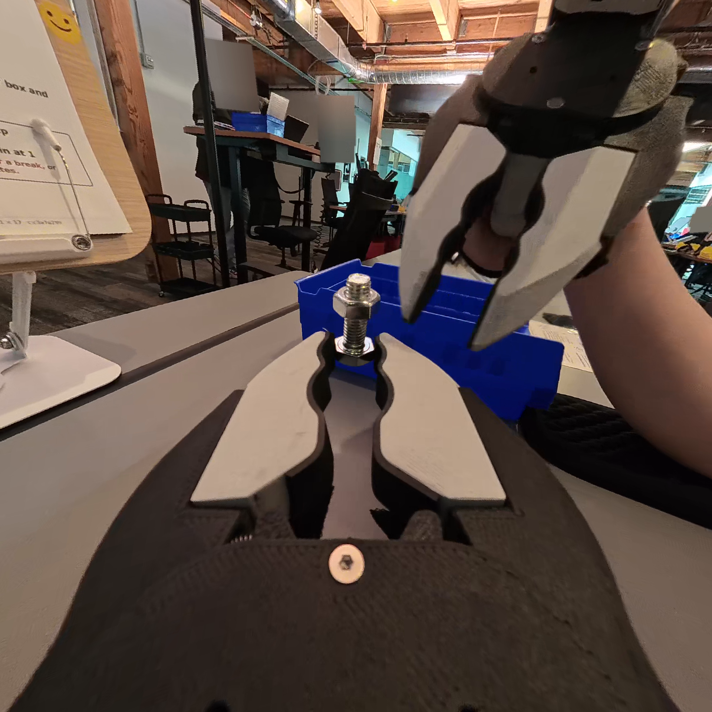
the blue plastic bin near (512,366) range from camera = 295 mm.
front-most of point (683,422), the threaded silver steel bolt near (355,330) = The threaded silver steel bolt near (355,330).
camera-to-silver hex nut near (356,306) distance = 113 mm.
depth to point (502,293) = 105 mm.
